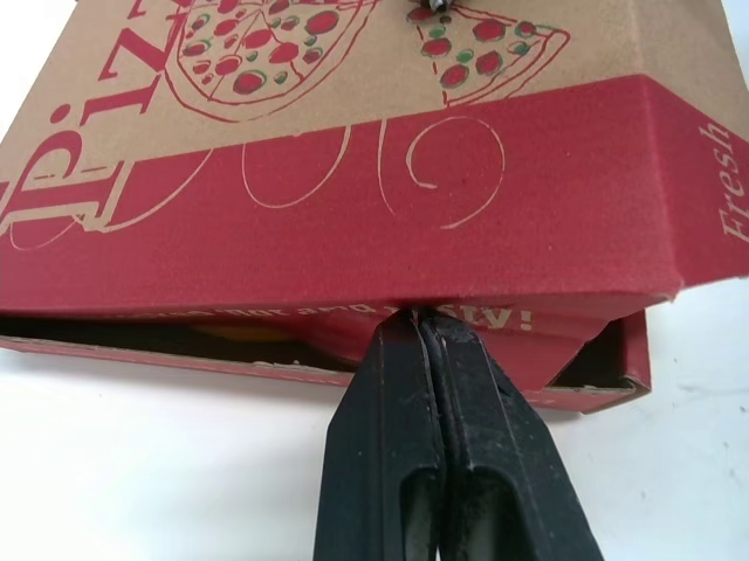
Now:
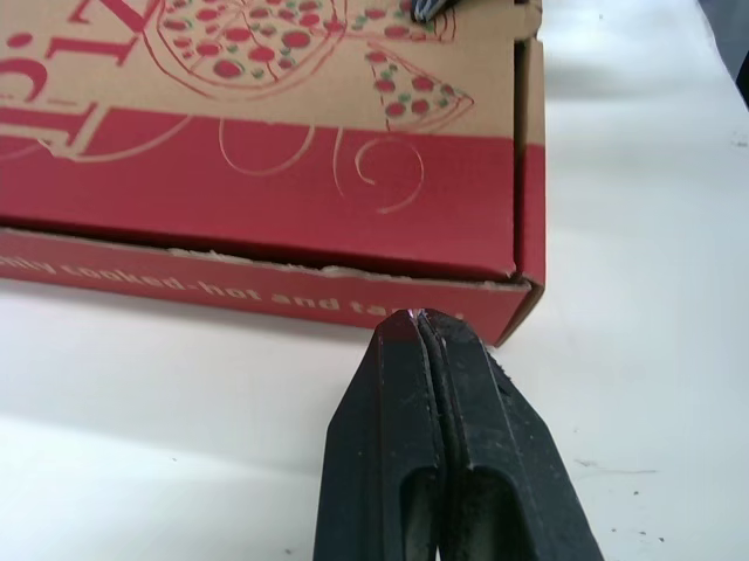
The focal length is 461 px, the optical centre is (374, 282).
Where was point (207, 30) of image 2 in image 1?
[226, 45]
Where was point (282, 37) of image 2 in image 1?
[306, 25]
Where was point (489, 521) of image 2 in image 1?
on the gripper
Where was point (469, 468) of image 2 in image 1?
on the gripper
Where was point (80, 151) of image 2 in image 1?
[108, 220]
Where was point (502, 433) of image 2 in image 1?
on the gripper
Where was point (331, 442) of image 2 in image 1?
on the gripper
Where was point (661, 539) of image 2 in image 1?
out of view
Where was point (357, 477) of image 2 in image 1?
on the gripper
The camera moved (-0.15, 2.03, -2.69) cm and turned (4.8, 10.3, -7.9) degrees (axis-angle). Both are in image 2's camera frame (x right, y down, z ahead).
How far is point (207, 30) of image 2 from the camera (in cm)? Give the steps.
In image 1: (226, 45)
Lens distortion: small
Corrected for the turn = (226, 45) rotated by (-4.8, -10.3, 7.9) degrees = (170, 53)
Parallax in x = 170 - 207 = -37 px
Pixels from centre = 170 - 374 = -204 px
Depth = (focal length * move right - pixels from centre * move ahead) / parallax = (461 * (-0.15) - (-204) * (-2.69)) / (-37) = (-69.15 - 548.76) / (-37) = -617.91 / (-37) = 16.7 cm
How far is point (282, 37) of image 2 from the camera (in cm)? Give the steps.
In image 1: (306, 25)
Lens distortion: small
Corrected for the turn = (306, 25) rotated by (-4.8, -10.3, 7.9) degrees = (257, 53)
Parallax in x = 257 - 282 = -25 px
Pixels from centre = 257 - 374 = -117 px
Depth = (focal length * move right - pixels from centre * move ahead) / parallax = (461 * (-0.15) - (-117) * (-2.69)) / (-25) = (-69.15 - 314.73) / (-25) = -383.88 / (-25) = 15.4 cm
